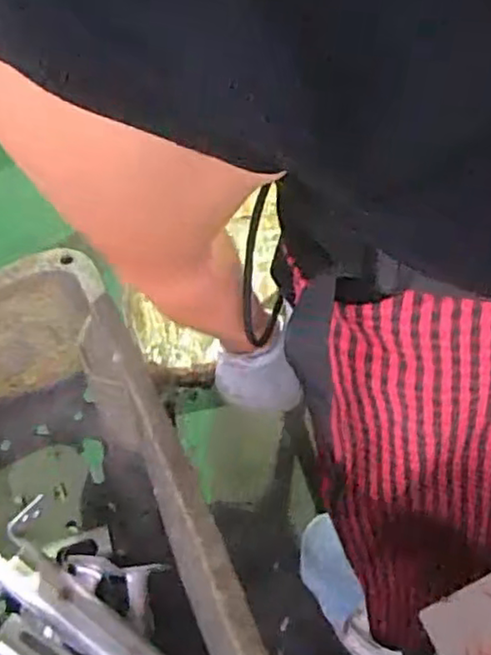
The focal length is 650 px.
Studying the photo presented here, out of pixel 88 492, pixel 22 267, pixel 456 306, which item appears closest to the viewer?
pixel 456 306

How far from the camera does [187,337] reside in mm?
604

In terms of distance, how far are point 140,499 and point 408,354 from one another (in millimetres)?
249

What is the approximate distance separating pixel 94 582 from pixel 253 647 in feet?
0.44

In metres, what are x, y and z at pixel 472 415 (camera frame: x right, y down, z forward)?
(0.129, 0.051, 0.375)

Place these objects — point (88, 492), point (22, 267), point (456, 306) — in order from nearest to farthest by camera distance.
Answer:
point (456, 306) < point (22, 267) < point (88, 492)

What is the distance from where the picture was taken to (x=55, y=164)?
0.738 feet

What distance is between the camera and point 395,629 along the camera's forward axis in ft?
1.92

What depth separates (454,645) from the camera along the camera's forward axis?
1.241 feet

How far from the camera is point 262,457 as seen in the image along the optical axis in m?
1.15

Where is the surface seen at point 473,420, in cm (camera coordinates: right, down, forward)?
(13.2, 5.4, 37.9)

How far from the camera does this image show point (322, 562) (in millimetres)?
1018

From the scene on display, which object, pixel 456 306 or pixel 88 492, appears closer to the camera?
pixel 456 306

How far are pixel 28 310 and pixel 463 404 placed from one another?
29.0cm

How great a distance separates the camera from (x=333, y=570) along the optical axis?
39.75 inches

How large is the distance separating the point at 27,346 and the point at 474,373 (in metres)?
0.32

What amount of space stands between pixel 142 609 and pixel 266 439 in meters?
0.75

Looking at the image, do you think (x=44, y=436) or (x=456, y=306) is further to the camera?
(x=44, y=436)

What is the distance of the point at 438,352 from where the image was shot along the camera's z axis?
34.6cm

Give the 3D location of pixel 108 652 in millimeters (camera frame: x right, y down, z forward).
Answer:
(-78, 187, 371)

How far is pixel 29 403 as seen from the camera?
21.00 inches

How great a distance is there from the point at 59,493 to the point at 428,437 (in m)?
0.28

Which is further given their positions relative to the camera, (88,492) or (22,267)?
(88,492)
